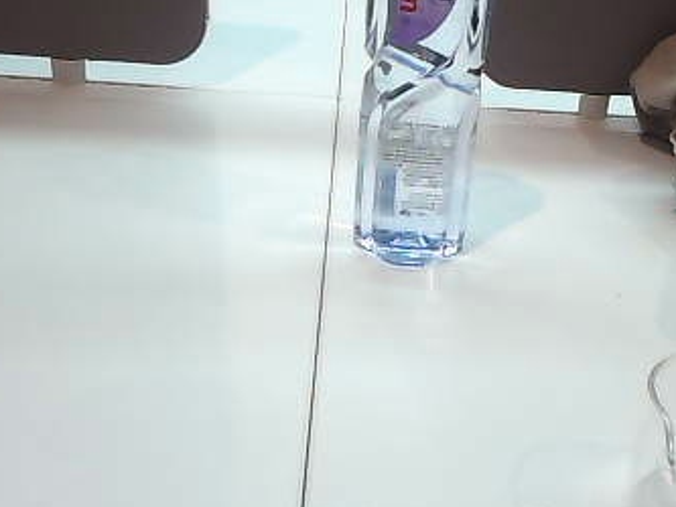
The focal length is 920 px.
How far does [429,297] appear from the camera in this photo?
46.7 centimetres

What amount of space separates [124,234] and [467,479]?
247mm

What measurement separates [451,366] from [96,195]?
246 millimetres

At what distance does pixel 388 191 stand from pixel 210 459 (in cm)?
17.5

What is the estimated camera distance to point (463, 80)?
1.463 ft

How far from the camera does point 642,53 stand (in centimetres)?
66.9

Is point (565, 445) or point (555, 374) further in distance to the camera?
point (555, 374)

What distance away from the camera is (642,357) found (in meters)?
0.43

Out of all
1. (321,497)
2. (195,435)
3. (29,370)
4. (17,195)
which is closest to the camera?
(321,497)

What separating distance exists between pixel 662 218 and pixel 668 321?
4.81 inches

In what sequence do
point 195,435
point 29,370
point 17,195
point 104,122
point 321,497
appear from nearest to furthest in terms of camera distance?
point 321,497, point 195,435, point 29,370, point 17,195, point 104,122

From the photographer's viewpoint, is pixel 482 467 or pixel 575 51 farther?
pixel 575 51

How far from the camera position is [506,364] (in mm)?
418

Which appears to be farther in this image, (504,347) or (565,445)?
(504,347)

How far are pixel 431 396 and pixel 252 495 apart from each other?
0.296 ft

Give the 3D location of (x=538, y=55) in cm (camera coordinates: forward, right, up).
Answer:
(67.8, 15.1, 14.9)

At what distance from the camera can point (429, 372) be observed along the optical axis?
412 millimetres

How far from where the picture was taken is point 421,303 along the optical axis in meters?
0.46

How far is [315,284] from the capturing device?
1.550ft

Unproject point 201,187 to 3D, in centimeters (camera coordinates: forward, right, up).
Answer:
(56.3, -8.1, 4.0)

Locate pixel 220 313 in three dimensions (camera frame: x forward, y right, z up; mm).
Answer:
(447, -55, -28)

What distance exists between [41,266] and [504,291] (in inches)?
9.12

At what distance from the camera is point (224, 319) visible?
0.44m
